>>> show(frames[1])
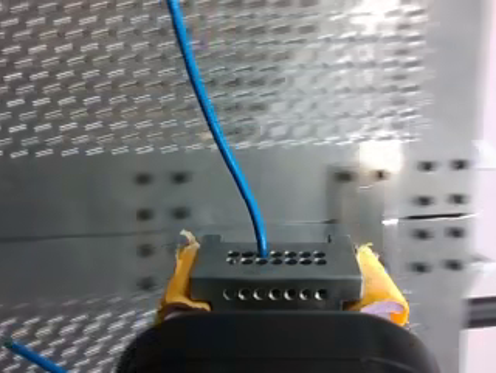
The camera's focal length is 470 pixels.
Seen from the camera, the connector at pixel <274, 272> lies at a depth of 106 millimeters.
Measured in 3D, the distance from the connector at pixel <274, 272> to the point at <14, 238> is 352 millimeters.
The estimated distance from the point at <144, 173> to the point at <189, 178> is 37 millimeters.
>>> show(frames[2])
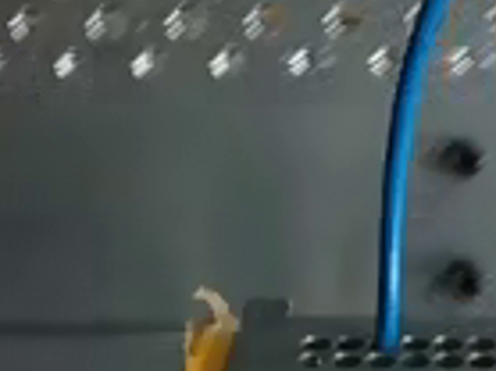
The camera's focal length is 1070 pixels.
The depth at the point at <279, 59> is 265 millimeters.
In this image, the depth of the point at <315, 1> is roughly 261 millimeters.
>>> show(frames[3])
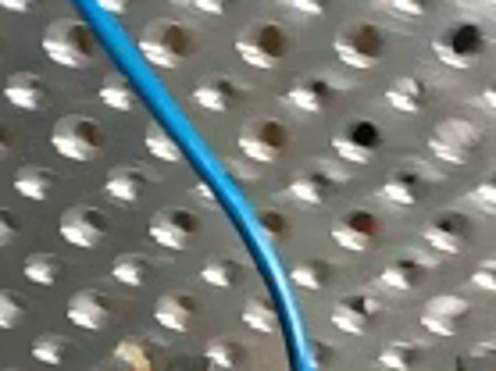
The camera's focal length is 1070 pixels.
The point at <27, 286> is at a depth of 245 millimeters.
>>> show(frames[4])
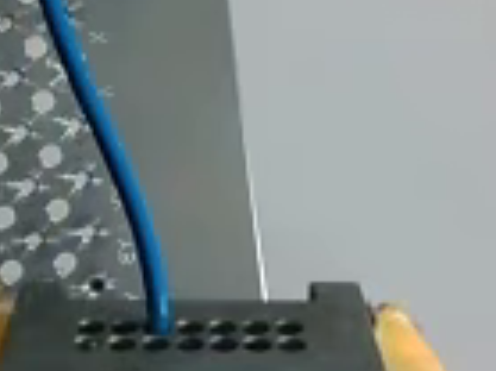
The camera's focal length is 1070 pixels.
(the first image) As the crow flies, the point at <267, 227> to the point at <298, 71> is 133 millimeters.
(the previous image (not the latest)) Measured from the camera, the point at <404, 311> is 236 millimeters away.
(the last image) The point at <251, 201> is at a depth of 402 millimeters.
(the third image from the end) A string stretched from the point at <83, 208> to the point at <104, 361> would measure 40 millimeters.
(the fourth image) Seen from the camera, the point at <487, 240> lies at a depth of 434 millimeters.
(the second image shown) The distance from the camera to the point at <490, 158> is 254 millimeters.
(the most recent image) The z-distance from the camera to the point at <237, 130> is 400 millimeters.
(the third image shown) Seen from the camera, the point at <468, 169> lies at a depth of 225 millimeters.
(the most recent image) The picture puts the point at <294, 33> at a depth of 412 millimeters.
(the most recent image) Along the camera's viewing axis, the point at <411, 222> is 428 millimeters out.
